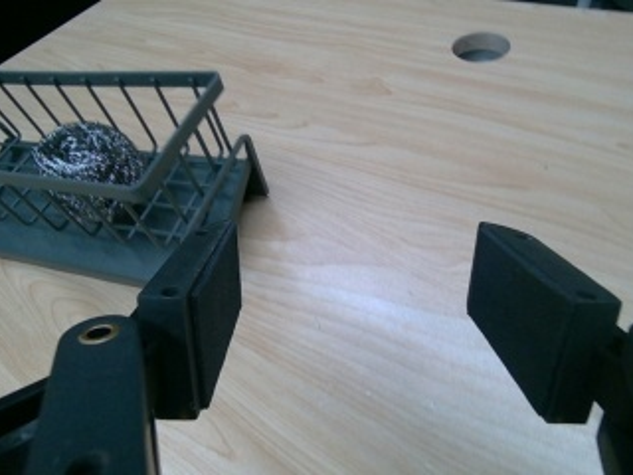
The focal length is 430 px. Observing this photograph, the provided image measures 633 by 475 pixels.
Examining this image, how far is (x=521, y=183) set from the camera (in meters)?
0.285

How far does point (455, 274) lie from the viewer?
25.4cm

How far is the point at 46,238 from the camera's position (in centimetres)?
30.7

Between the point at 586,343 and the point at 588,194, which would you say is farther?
the point at 588,194

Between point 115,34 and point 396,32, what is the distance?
358mm

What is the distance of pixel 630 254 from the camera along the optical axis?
24.2 cm

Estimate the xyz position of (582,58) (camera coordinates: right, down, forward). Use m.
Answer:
(0.221, -0.149, 0.352)

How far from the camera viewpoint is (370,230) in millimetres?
284

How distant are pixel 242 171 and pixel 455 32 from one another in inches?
10.59

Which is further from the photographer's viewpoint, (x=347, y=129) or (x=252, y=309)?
(x=347, y=129)

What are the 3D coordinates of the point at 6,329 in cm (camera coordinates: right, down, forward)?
(-20.9, 6.2, 29.0)

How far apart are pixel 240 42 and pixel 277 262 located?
303 mm

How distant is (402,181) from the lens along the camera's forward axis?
305 mm

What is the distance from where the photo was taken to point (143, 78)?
0.256 meters

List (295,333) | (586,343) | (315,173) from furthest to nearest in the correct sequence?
(315,173) > (295,333) > (586,343)

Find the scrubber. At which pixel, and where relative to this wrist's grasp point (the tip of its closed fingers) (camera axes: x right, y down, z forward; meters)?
(88,157), offset (-0.136, -0.051, 0.125)

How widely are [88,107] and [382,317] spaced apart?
0.384m

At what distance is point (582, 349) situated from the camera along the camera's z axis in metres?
0.070
